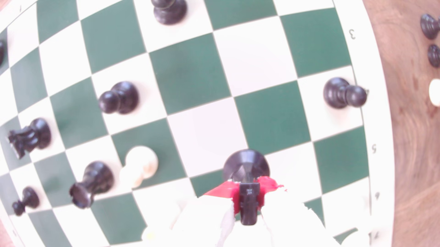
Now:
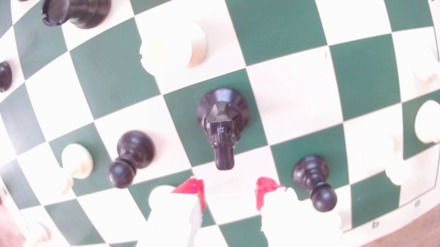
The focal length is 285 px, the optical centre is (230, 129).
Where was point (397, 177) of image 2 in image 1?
out of view
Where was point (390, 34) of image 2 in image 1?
[320, 198]
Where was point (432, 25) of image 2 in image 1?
[368, 176]
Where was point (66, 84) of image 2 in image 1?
[86, 222]
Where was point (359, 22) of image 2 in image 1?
[293, 196]
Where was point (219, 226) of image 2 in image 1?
out of view
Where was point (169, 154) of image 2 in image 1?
out of view
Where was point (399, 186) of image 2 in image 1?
out of view
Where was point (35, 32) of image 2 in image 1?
[55, 180]
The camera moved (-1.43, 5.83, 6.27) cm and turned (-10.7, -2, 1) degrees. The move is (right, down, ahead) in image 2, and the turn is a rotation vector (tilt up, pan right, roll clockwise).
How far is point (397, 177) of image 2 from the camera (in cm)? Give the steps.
In image 1: out of view, so can't triangulate
Depth ≈ 10.9 cm
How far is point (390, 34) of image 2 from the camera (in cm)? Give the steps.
In image 1: (320, 198)
Lens distortion: too large to triangulate
Depth ≈ 11.0 cm
